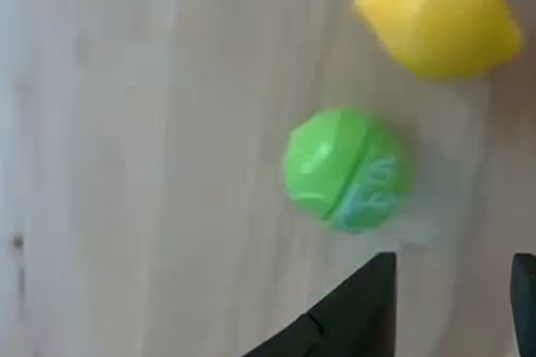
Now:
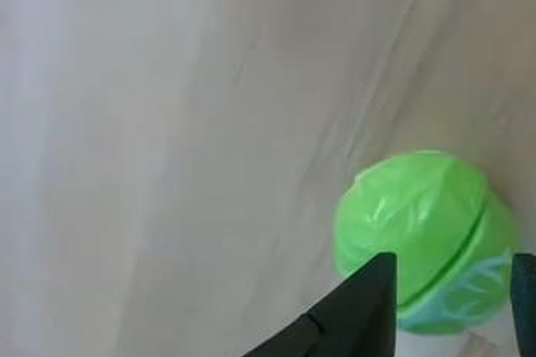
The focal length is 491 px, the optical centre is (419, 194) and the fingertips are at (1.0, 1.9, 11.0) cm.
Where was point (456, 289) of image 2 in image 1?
[364, 185]
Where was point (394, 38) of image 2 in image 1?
[299, 46]
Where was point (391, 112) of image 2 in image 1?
[308, 92]
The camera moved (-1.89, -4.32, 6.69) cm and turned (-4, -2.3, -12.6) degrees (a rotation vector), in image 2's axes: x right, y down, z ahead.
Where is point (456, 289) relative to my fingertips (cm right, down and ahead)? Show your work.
Same point in image 1: (364, 185)
Lens distortion: small
With the camera's turn undone = (364, 185) rotated by (4, 2.3, 12.6) degrees = (391, 141)
Shift in y = 141 - 289 = -148 px
Pixels from centre = 141 - 194 = -53 px
Depth = (focal length · move down - pixels from centre · move ahead) / shift = (491 · (-4.32) - (-53) · 6.69) / (-148) = (-2121.12 - (-354.57)) / (-148) = -1766.55 / (-148) = 11.9 cm
Right of the camera = (x - centre x) · depth / focal length = (456 - 419) · 11.9 / 491 = 0.9 cm
Down from the camera = (y - centre y) · depth / focal length = (289 - 194) · 11.9 / 491 = 2.3 cm
From the fingertips = (right, down, depth) - fingertips = (0.9, 2.3, 11.9) - (1.0, 1.9, 11.0) = (-0.1, 0.4, 0.9) cm
Is that point where the fingertips would close? maybe
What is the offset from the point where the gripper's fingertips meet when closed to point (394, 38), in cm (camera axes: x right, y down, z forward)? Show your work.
Same point in image 1: (299, 46)
Lens distortion: small
With the camera's turn undone = (299, 46) rotated by (4, 2.3, 12.6) degrees = (356, -12)
Shift in y = -12 - 38 = -50 px
Pixels from centre = -12 - 194 = -206 px
Depth = (focal length · move down - pixels from centre · move ahead) / shift = (491 · (-4.32) - (-206) · 6.69) / (-50) = (-2121.12 - (-1378.14)) / (-50) = -742.98 / (-50) = 14.9 cm
Right of the camera = (x - centre x) · depth / focal length = (394 - 419) · 14.9 / 491 = -0.8 cm
Down from the camera = (y - centre y) · depth / focal length = (38 - 194) · 14.9 / 491 = -4.7 cm
From the fingertips = (right, down, depth) - fingertips = (-0.8, -4.7, 14.9) - (1.0, 1.9, 11.0) = (-1.8, -6.6, 3.9) cm
Is that point where the fingertips would close? no
